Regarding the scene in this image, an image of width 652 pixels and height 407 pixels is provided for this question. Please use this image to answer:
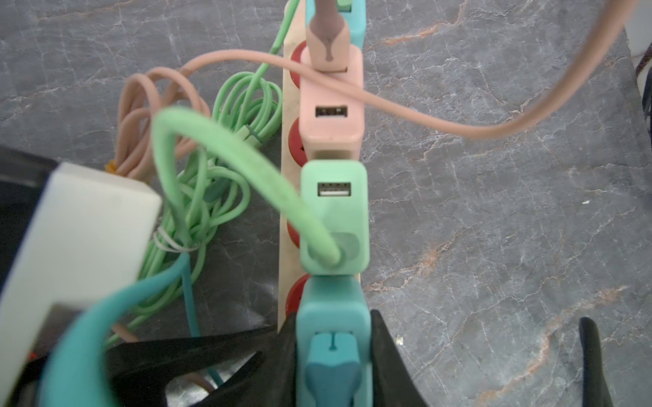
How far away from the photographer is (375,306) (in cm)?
16.0

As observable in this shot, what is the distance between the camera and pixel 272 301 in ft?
0.49

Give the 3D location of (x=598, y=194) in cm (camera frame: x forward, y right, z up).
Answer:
(20.1, 23.6, 0.3)

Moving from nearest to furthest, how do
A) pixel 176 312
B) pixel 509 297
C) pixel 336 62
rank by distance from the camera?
pixel 336 62 < pixel 176 312 < pixel 509 297

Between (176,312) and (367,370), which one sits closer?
(367,370)

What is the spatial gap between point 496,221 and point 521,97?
11.0 centimetres

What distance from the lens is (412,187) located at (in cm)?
17.7

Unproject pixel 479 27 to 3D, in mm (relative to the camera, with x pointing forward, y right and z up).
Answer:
(209, 135, 145)

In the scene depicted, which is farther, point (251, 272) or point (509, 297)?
point (509, 297)

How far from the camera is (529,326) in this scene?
0.17 m

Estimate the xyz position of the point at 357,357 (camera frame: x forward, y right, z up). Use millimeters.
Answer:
(65, 8, -42)

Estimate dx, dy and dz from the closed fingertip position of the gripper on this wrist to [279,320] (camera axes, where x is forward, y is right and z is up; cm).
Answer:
(2.1, -2.7, -0.7)

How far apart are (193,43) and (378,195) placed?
171mm

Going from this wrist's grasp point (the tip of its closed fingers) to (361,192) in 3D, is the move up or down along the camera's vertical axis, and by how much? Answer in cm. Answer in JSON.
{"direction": "up", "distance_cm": 5.2}

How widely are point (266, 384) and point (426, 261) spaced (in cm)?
14.0

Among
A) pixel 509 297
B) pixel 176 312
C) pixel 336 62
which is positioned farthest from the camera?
pixel 509 297

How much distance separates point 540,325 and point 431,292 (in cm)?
9.2

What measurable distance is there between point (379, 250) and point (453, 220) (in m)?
0.06

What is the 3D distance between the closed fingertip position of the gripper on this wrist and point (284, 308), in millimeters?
32

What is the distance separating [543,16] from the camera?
22.2cm

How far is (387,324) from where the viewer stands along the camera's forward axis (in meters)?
0.16

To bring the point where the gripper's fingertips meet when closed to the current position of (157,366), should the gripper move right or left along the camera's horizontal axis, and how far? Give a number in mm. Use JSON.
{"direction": "left", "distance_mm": 73}

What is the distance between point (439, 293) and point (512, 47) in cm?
21.8

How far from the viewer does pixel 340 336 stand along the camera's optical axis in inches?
2.81

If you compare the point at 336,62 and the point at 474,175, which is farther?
the point at 474,175

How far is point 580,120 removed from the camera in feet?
0.69

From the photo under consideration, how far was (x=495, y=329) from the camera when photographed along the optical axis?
0.560ft
